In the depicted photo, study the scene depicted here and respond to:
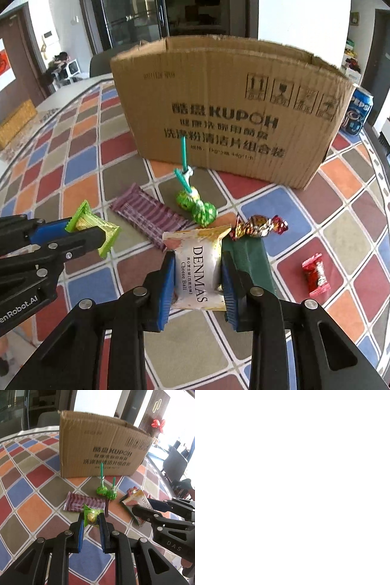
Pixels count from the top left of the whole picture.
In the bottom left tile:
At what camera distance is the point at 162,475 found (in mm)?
390

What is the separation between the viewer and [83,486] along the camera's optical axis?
0.228m

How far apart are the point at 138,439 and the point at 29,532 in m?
0.306

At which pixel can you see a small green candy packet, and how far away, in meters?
(91, 517), 0.108 meters

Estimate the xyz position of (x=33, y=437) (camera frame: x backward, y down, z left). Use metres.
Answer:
(-0.345, -0.273, 0.334)

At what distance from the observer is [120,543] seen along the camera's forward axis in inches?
2.38

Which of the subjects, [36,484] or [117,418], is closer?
[36,484]

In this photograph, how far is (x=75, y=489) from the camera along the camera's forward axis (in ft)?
0.710

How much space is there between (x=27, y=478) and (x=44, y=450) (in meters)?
0.150

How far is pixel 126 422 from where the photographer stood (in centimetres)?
26.4

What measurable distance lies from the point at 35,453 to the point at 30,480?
13.7cm

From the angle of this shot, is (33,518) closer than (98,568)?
No

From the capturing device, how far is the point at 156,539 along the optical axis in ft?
0.239

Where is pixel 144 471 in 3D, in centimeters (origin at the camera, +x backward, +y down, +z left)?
(-35.0, -6.8, -19.5)

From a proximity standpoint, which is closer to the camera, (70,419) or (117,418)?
(70,419)

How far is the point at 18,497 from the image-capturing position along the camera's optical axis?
0.160 metres

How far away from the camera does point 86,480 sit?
0.790 feet

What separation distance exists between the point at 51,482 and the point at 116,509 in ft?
0.566
